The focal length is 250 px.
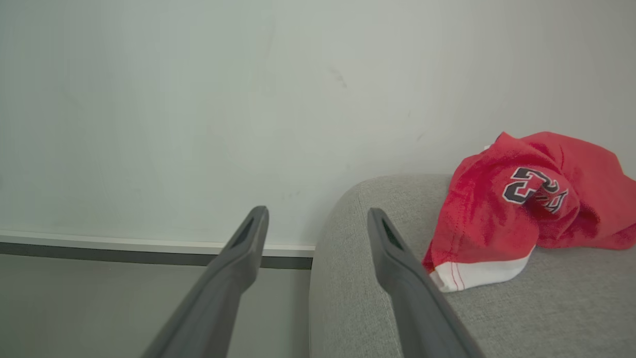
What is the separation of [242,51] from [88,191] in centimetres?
40.0

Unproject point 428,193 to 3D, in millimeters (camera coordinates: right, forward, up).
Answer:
(121, 276, -16)

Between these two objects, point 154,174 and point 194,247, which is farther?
point 194,247

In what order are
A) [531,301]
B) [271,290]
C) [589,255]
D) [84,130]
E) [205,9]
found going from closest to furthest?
[531,301] < [589,255] < [205,9] < [84,130] < [271,290]

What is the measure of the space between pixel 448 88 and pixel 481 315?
14.38 inches

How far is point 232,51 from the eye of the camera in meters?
0.376

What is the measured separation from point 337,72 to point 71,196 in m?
0.546

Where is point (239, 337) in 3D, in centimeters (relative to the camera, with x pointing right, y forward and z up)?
(-14.3, 43.3, -28.5)

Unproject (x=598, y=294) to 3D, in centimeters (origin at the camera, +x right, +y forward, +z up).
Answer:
(19.7, 15.7, -8.0)

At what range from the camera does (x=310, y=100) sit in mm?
413

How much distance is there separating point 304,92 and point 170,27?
202mm

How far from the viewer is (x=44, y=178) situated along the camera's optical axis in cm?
45.2

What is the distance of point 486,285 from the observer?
0.169 m

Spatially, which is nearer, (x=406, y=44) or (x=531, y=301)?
(x=531, y=301)

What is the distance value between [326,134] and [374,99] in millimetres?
95

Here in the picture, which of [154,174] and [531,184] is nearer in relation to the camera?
[531,184]

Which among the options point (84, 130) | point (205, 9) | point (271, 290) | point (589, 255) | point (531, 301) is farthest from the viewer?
point (271, 290)

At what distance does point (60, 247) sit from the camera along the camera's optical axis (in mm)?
524

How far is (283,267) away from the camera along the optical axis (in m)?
0.580

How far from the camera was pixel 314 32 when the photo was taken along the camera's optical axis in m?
0.370

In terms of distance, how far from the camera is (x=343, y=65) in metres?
0.391

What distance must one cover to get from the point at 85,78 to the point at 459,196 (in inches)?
20.48

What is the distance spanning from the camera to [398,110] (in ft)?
1.400
